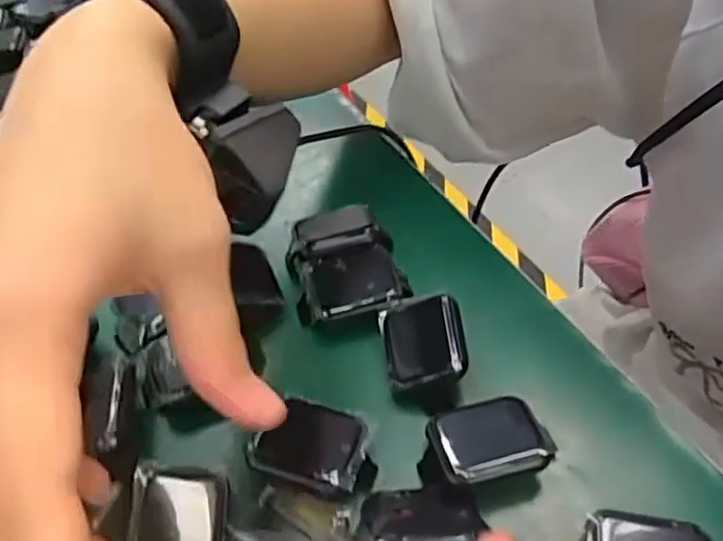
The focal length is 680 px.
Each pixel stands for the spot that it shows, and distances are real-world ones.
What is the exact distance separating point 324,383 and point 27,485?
181 mm

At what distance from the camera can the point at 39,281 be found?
144 millimetres

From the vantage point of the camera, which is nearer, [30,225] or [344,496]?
[30,225]

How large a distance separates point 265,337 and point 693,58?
214 mm

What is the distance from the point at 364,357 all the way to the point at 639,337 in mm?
238

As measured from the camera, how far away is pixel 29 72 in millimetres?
184

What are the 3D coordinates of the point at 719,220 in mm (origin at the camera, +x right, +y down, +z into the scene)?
(156, -22, 295)

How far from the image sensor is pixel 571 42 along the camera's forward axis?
0.287 m

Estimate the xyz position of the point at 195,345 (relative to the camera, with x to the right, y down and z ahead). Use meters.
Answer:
(-0.044, 0.020, 0.179)

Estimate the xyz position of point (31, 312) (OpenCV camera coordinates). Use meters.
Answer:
(-0.069, 0.009, 0.143)

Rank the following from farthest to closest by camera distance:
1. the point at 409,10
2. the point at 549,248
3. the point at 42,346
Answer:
the point at 549,248, the point at 409,10, the point at 42,346

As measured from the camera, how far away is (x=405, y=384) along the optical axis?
0.944 feet

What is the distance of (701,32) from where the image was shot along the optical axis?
0.795ft

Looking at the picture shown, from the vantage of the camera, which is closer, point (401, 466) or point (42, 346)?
point (42, 346)

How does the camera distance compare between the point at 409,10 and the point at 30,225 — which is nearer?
the point at 30,225

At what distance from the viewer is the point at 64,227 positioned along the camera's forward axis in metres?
0.149

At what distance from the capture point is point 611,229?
502 mm

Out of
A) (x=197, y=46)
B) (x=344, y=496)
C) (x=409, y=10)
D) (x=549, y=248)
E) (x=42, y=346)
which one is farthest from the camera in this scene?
(x=549, y=248)

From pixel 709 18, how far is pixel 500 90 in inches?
4.11

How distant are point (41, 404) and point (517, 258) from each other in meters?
1.223

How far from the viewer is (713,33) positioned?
0.239 meters

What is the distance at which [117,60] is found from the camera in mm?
183

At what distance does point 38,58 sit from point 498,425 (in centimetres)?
20.4
